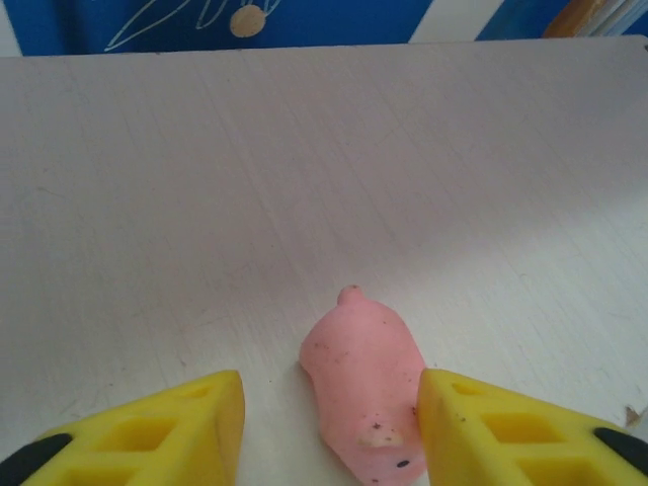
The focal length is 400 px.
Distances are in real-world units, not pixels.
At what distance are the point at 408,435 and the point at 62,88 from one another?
14.7cm

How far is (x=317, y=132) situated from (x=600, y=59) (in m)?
0.26

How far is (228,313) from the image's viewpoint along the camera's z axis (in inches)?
4.48

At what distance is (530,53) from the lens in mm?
258

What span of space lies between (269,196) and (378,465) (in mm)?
87

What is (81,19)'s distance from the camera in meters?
0.31

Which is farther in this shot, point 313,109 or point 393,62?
point 393,62

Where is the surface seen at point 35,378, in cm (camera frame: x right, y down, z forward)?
(-6.7, 3.2, 9.2)

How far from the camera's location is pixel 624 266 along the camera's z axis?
186 millimetres

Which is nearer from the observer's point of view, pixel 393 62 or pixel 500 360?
pixel 500 360

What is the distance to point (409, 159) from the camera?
17.0cm

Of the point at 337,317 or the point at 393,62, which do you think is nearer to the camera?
the point at 337,317

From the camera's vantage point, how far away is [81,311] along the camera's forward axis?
101mm

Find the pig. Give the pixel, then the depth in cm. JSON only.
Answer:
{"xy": [365, 400], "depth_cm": 9.1}

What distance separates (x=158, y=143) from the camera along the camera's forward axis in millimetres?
133

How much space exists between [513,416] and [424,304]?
0.227 feet

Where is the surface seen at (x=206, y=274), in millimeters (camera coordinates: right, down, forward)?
(-35, 10, 117)

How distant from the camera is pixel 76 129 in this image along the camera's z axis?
0.12 m

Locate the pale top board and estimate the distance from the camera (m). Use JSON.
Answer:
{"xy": [304, 182], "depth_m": 0.145}
